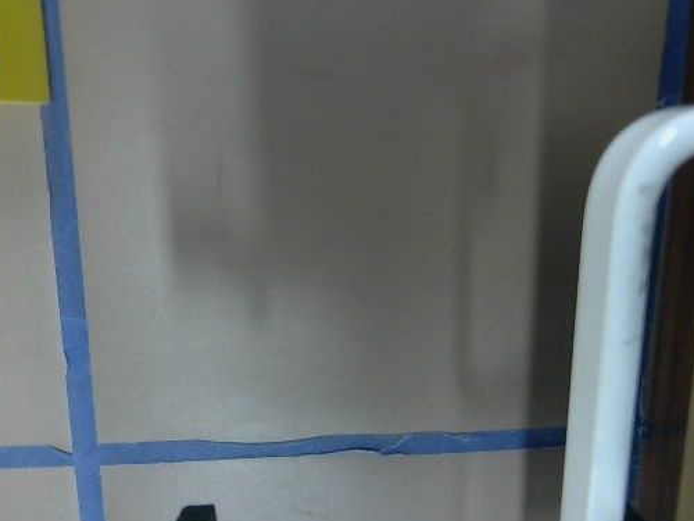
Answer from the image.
[INFO] distance from camera to the white handle near (608, 371) (millimeters): 142
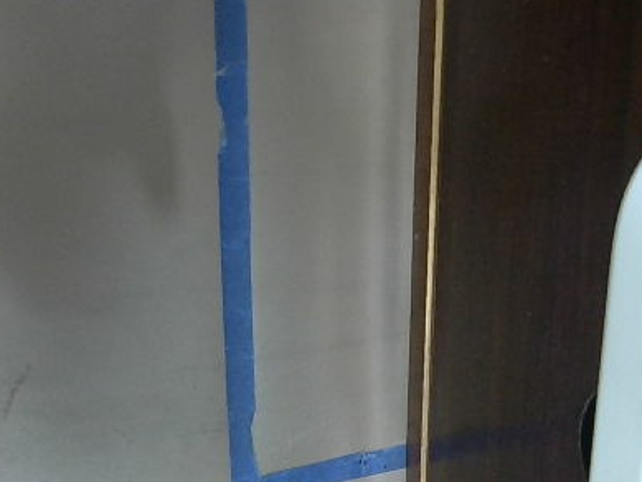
[INFO] distance from camera to pixel (454, 233) (millimeters): 245
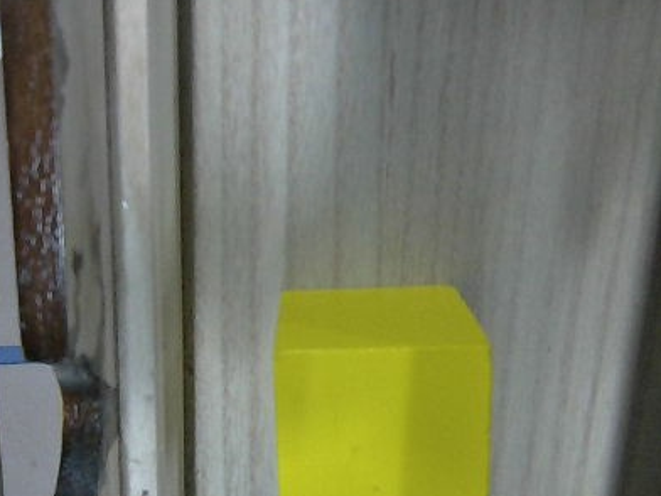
[INFO] distance from camera to pixel (489, 393) (millimeters): 176
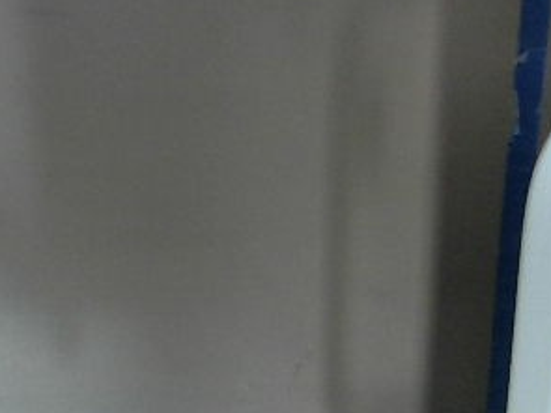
[INFO] distance from camera to pixel (510, 10) (millimeters): 272
